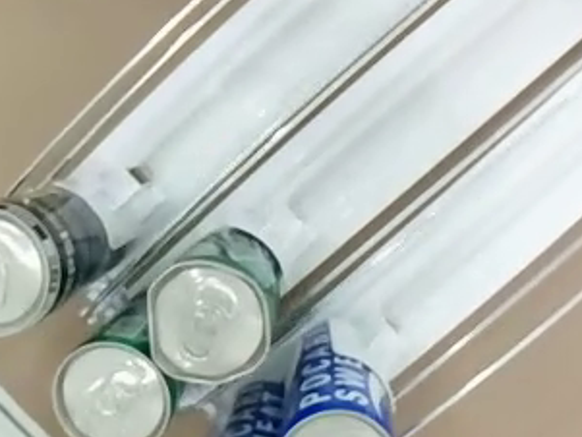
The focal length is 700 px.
**So how far away from us is the spot at pixel column 26, row 366 in this picture, in centimetres? Just the number.**
42.3

**I need to know: is the spot at pixel column 66, row 291 nearer the camera than the spot at pixel column 294, row 341 is?**
Yes

**Depth to the spot at pixel column 115, row 53, please. [centimetres] Just the number.**
39.7

